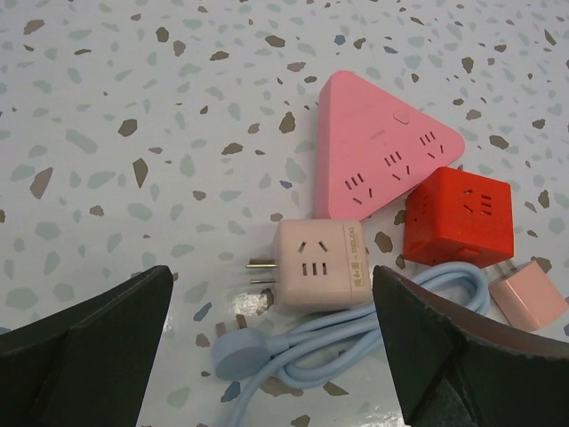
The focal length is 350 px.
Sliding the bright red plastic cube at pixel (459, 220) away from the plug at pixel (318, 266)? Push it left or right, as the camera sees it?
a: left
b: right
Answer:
b
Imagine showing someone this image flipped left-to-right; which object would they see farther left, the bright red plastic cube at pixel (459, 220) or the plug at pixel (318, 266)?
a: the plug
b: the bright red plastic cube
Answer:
b
